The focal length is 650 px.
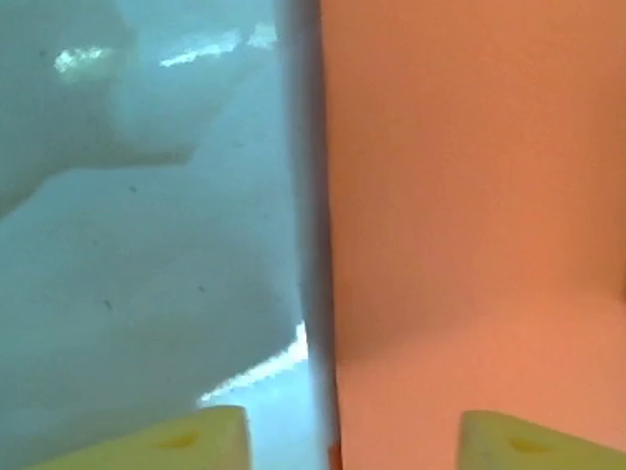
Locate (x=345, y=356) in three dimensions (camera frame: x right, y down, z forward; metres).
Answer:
(0.006, 0.021, 0.114)

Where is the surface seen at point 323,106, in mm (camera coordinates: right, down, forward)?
(2, -20, 102)

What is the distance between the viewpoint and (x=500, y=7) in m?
0.106

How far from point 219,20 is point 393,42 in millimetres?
28

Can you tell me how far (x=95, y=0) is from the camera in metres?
0.082

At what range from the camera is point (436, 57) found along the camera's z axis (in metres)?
0.105

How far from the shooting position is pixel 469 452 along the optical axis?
0.087 m

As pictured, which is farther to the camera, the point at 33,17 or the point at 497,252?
the point at 497,252

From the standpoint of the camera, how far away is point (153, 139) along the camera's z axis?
0.295ft

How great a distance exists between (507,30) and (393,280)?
0.047 m

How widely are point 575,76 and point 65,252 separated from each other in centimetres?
8.9

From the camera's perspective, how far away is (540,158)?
115 mm

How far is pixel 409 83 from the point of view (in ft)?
0.345

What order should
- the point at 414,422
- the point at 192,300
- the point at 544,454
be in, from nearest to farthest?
the point at 544,454 → the point at 192,300 → the point at 414,422

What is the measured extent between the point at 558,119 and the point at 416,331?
0.151 ft

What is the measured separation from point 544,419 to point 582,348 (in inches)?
0.65

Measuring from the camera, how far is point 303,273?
0.107m

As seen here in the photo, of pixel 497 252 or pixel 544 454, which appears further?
pixel 497 252

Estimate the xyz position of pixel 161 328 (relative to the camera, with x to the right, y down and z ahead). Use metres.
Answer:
(-0.022, 0.014, 0.097)

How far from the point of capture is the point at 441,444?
0.126m

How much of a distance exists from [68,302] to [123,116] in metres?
0.026

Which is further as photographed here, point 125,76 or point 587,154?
point 587,154

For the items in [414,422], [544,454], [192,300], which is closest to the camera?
[544,454]
